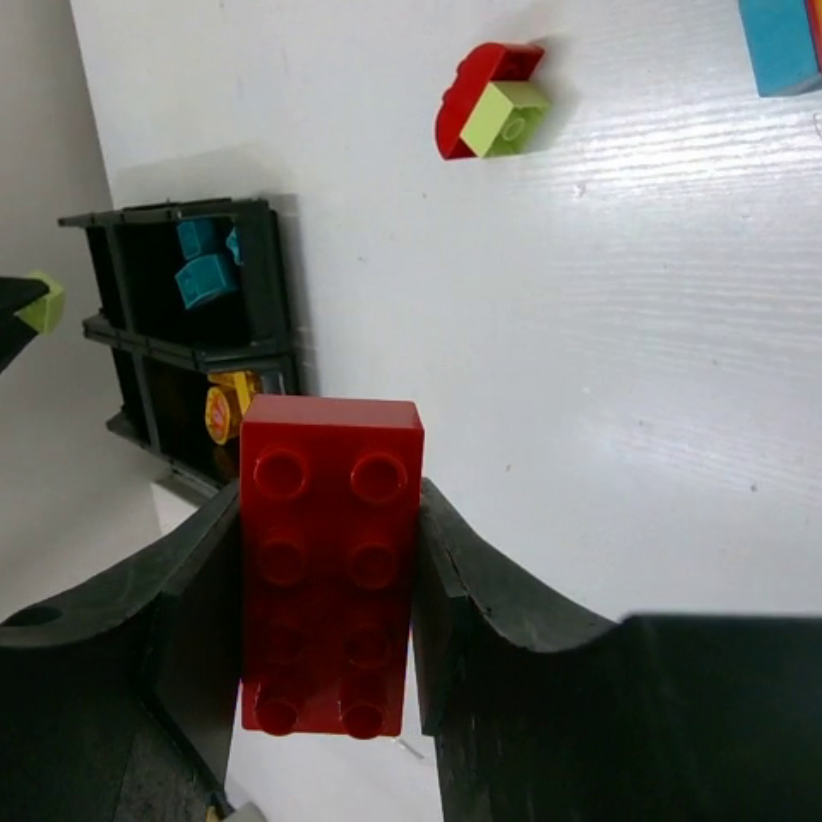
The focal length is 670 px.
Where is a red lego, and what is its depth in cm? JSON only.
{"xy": [329, 466], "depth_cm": 11.2}
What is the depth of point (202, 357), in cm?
53.9
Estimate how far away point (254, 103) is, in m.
0.523
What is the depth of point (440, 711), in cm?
8.3
